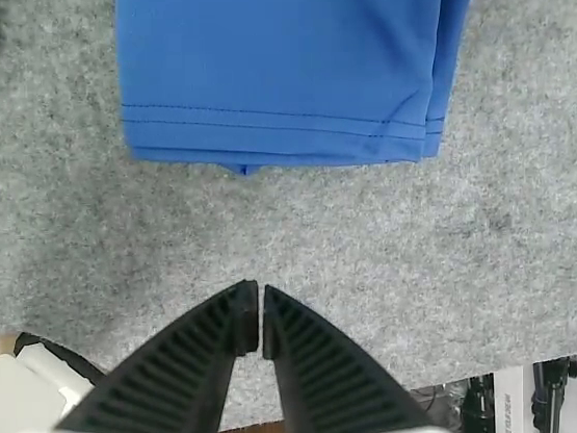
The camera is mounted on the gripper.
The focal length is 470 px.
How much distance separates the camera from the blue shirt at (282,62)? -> Roughly 8.0 in.
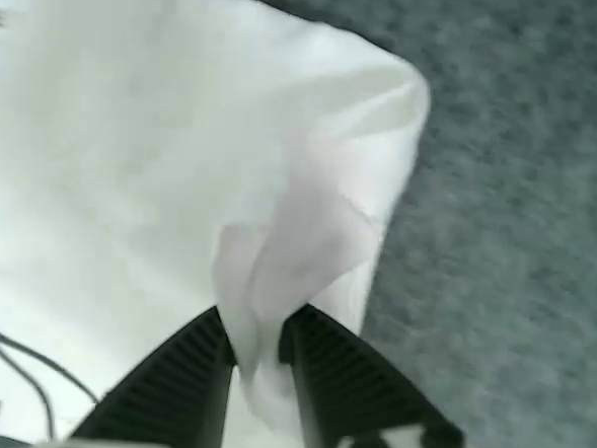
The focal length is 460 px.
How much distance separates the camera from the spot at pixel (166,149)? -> Roughly 5.3 in.
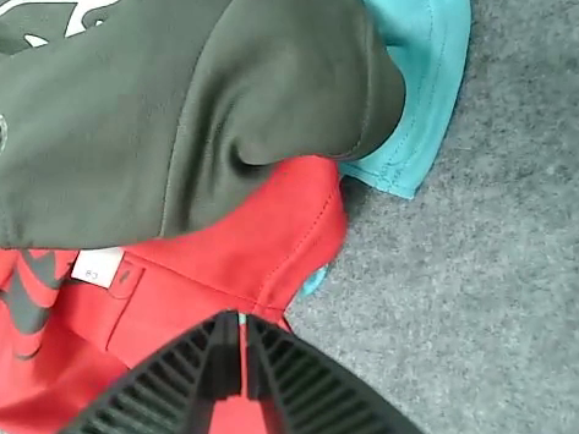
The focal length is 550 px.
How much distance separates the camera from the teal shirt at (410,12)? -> Roughly 8.9 in.
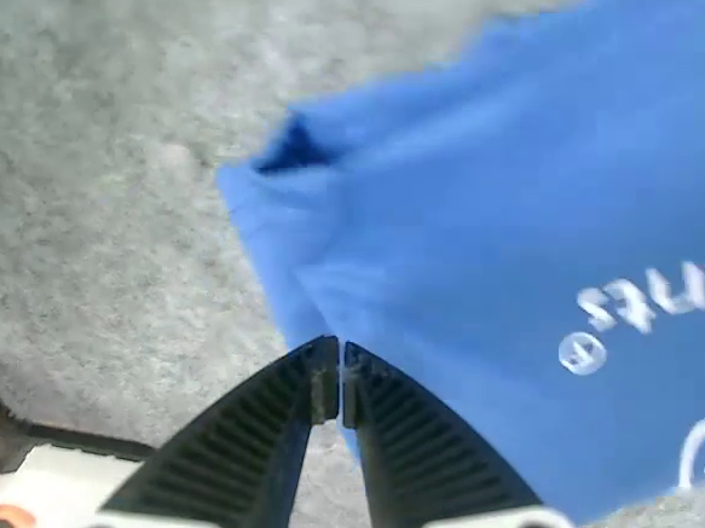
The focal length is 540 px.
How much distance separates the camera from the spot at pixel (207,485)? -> Roughly 3.4 in.
